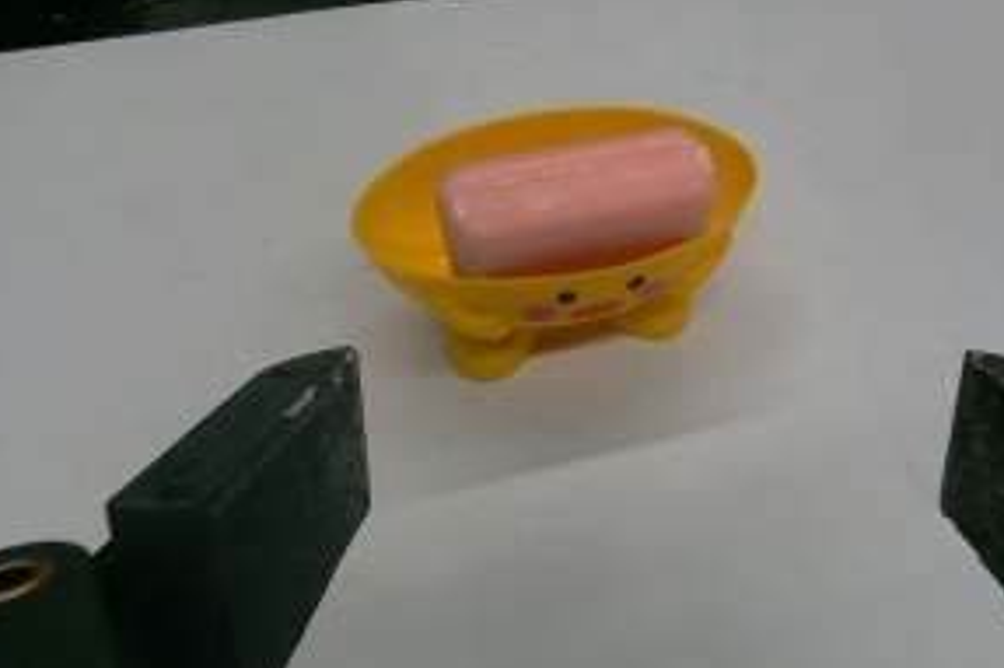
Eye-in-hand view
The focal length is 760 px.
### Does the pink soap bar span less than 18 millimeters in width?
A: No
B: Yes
A

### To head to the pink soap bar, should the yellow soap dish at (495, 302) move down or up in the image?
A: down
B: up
B

